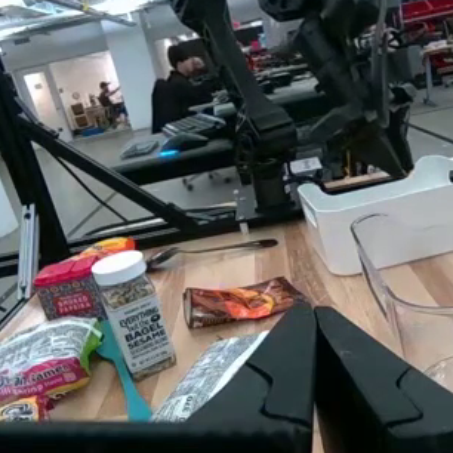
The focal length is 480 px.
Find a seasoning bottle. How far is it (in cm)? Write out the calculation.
Location: (126, 287)
Opposite edges: (115, 255), (154, 372)
Size in pixels = √((154 − 115)² + (372 − 255)²) = 123 px
Real size ≈ 11.3 cm
Depth = focal length × real size ÷ size in pixels = 480 × 11.3 ÷ 123 = 44.1 cm
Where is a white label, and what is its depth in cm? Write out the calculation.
Location: (136, 321)
Opposite edges: (119, 343), (164, 326)
Size in pixels = √((164 − 119)² + (343 − 326)²) = 48 px
Real size ≈ 4.2 cm
Depth = focal length × real size ÷ size in pixels = 480 × 4.2 ÷ 48 = 42.0 cm
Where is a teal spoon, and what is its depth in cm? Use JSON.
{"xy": [110, 354], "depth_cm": 47.2}
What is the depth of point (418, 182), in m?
0.653
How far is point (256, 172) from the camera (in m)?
0.749
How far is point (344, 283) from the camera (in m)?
0.533
